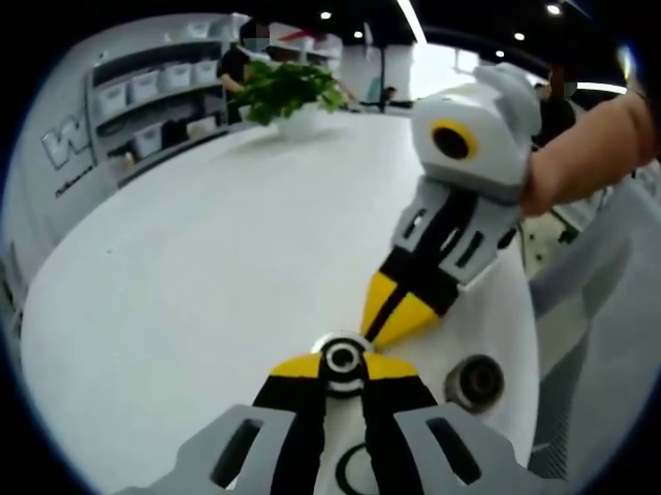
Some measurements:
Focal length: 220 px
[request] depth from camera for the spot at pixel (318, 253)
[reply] approximately 8.8 inches
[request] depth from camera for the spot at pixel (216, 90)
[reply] approximately 72.7 inches
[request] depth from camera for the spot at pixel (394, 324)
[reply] approximately 4.9 inches
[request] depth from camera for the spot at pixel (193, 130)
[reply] approximately 63.4 inches
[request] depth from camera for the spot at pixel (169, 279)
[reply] approximately 7.6 inches
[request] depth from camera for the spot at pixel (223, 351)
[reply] approximately 5.5 inches
